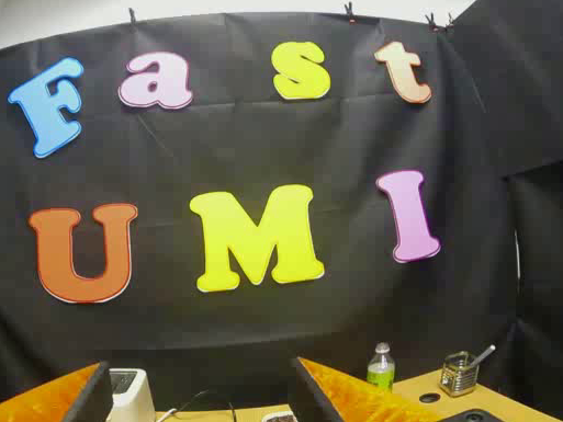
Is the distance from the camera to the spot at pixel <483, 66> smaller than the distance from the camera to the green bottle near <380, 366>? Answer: no
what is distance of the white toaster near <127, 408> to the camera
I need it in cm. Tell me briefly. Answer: Roughly 49.7 centimeters.
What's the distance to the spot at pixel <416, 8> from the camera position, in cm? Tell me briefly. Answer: 141.6 centimeters from the camera.
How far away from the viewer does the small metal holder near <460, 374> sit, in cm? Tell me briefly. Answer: Approximately 67.9 centimeters.
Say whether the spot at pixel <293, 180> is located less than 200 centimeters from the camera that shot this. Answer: yes
